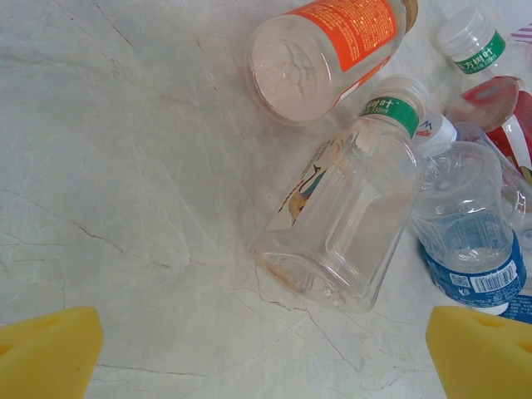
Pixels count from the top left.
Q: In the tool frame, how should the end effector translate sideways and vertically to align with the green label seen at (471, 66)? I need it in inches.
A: 8.0 in right / 2.1 in up
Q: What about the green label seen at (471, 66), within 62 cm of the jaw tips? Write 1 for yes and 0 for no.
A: 1
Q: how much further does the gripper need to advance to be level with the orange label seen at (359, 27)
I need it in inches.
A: 5.0 in
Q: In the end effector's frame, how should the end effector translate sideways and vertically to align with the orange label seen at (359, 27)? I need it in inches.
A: 2.0 in right / 3.1 in up
